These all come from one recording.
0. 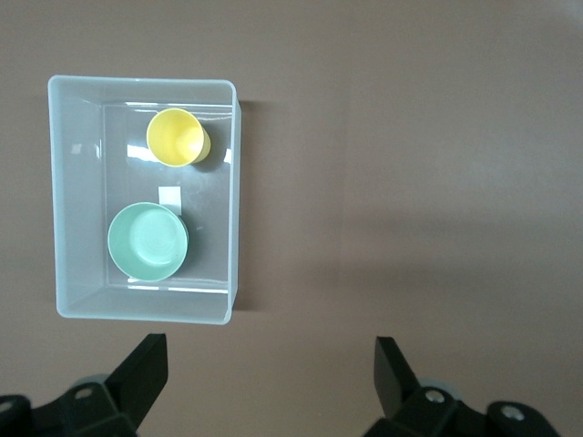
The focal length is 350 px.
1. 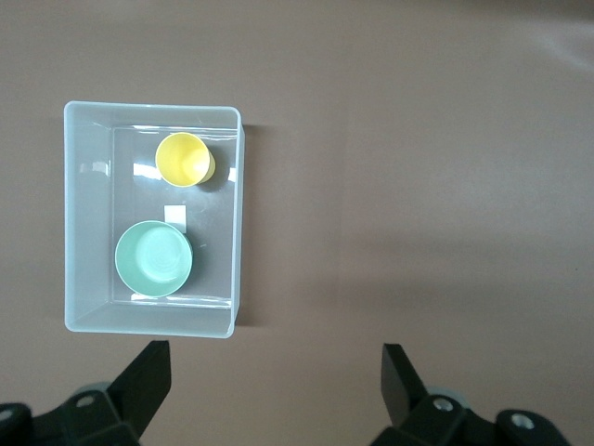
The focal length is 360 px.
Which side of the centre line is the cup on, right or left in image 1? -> left
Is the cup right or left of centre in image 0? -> left
